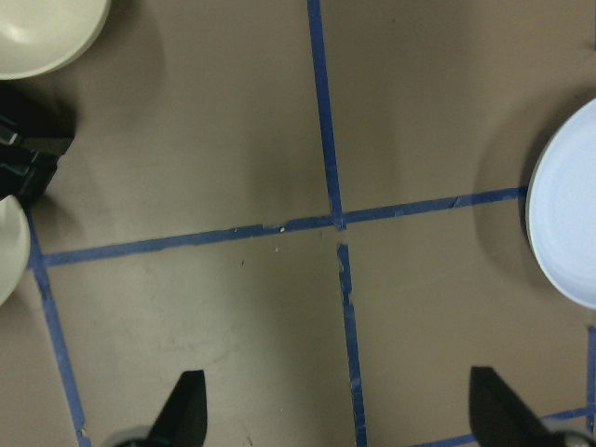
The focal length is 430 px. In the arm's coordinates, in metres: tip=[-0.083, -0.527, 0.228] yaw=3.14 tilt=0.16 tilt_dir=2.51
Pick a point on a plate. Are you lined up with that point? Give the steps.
Plate: at (562, 193)
Where the gripper would land: (281, 239)
Gap right in the picture ~ 0.265 m
Gap up in the picture ~ 0.035 m
Picture right, in the arm's axes = (cos(yaw), sin(yaw)) = (cos(3.14), sin(3.14)) = (-1.000, 0.002)
Picture up, in the arm's axes = (-sin(yaw), cos(yaw)) = (-0.002, -1.000)
Move = gap right * picture right + gap up * picture up = 0.265 * (-1.000, 0.002) + 0.035 * (-0.002, -1.000) = (-0.265, -0.034) m
New position = tip + move = (-0.083, -0.527) + (-0.265, -0.034) = (-0.348, -0.561) m
Distance to move = sqrt((-0.265)**2 + (-0.034)**2) = 0.267 m
Lined up (within 0.02 m)? 0.267 >= 0.02, so no
